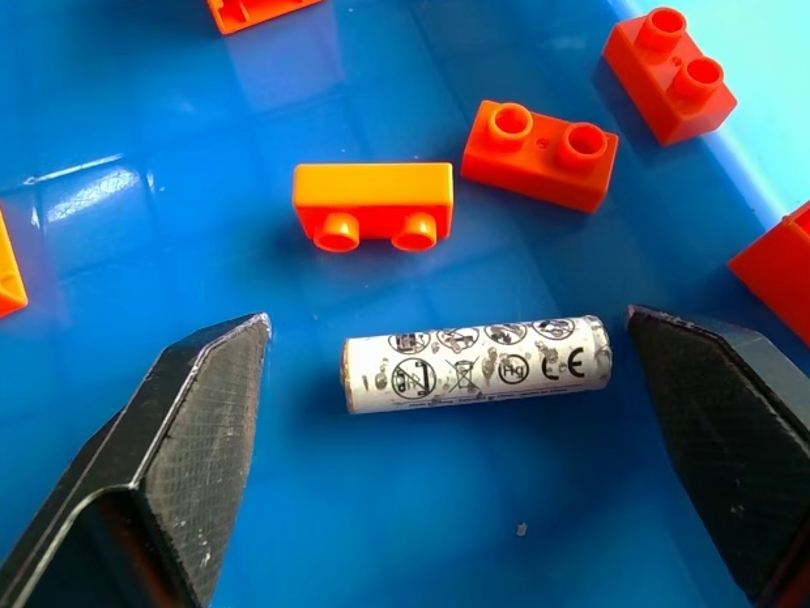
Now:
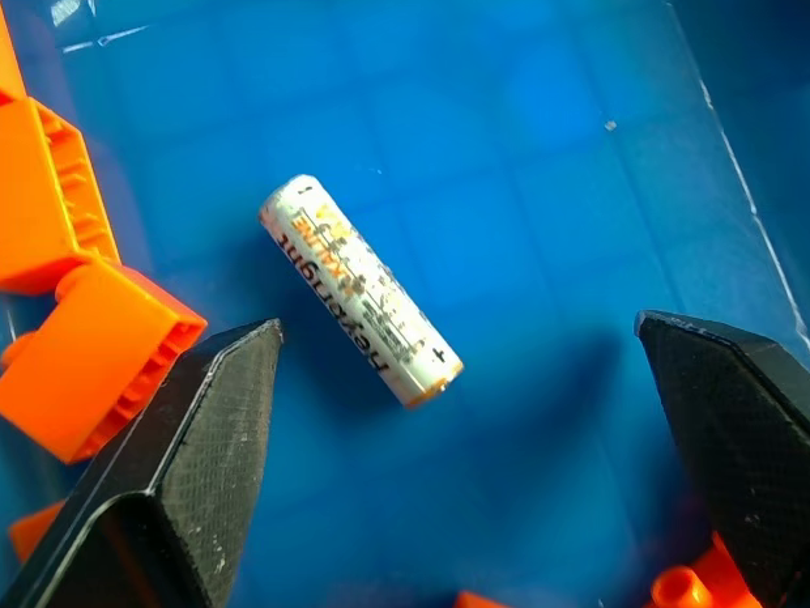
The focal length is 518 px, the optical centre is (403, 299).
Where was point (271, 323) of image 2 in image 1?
on the gripper
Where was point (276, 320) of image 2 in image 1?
on the gripper
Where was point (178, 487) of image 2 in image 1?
on the gripper
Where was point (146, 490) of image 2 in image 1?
on the gripper
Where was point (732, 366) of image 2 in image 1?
on the gripper
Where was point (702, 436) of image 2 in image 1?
on the gripper
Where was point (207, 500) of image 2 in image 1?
on the gripper
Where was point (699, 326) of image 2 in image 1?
on the gripper
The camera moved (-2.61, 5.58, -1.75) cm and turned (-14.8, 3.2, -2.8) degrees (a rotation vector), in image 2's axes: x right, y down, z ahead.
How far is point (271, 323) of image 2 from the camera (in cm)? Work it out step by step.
Same point in image 1: it moves with the camera, so can't triangulate
Estimated depth ≈ 9.0 cm
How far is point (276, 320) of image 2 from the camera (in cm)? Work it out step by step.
Same point in image 1: it moves with the camera, so can't triangulate
Estimated depth ≈ 9.5 cm
